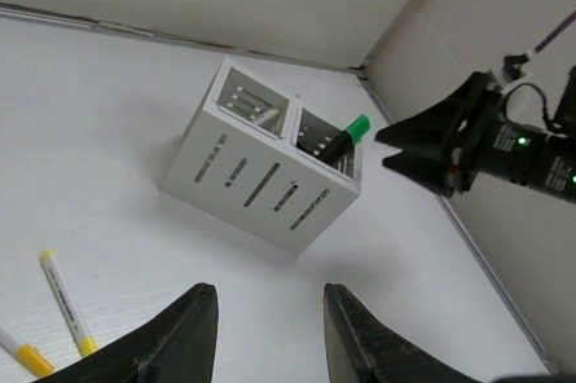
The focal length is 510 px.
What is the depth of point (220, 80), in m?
0.520
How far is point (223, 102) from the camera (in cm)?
57.7
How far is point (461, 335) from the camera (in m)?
0.705
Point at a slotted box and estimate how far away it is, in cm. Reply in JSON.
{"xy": [259, 172], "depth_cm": 53.8}
